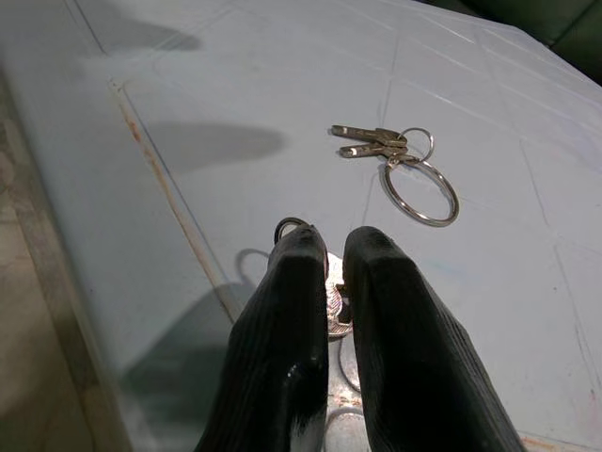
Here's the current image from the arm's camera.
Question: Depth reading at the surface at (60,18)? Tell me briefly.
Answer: Maybe 7.0 inches.

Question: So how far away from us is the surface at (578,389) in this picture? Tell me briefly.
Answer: It's roughly 6.2 inches from the lens.

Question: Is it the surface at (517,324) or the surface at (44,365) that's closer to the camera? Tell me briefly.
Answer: I'd say the surface at (517,324).

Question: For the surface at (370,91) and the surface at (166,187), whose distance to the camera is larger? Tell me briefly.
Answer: The surface at (370,91) is further away.

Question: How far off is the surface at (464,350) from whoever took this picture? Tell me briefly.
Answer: It's 2.5 inches away.

